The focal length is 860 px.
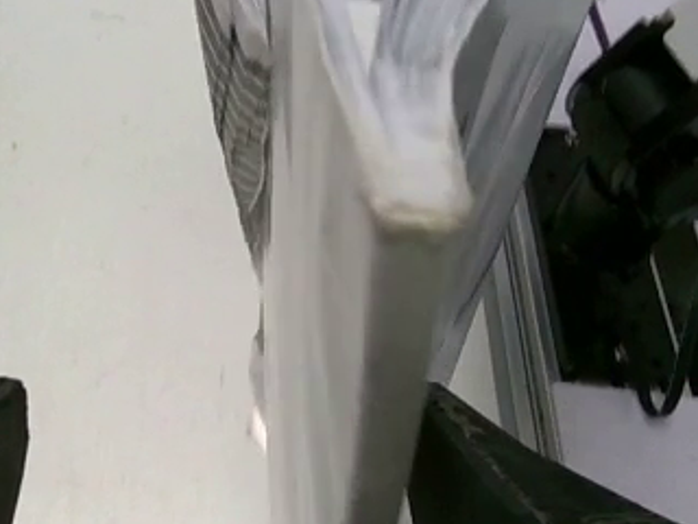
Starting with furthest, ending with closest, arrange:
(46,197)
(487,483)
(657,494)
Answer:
1. (46,197)
2. (657,494)
3. (487,483)

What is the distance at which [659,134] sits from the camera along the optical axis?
1.474 feet

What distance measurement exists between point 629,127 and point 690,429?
0.581 feet

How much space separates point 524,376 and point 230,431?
0.174m

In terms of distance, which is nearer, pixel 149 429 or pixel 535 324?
pixel 149 429

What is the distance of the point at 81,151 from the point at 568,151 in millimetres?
327

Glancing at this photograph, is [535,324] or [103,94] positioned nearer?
[535,324]

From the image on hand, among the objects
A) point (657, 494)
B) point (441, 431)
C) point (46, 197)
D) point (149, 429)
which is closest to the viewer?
point (441, 431)

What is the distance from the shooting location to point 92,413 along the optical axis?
17.19 inches

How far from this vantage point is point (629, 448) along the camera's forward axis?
490mm

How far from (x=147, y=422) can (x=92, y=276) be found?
100 millimetres

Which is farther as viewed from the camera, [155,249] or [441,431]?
[155,249]

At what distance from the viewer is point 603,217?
0.518 m

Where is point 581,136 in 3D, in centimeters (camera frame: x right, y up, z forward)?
(12.5, 6.8, 49.1)

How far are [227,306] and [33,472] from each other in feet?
0.473

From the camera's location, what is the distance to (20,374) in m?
0.441

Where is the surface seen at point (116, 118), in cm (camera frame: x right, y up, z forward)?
(-15.6, 9.6, 56.4)

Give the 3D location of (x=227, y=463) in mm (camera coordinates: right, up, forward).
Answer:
(-63, -105, 436)

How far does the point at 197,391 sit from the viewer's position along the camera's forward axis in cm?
45.7

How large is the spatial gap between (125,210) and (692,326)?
34.9 cm

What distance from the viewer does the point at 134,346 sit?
465mm

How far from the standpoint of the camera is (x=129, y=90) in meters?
0.582

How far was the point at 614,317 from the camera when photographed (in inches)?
21.13
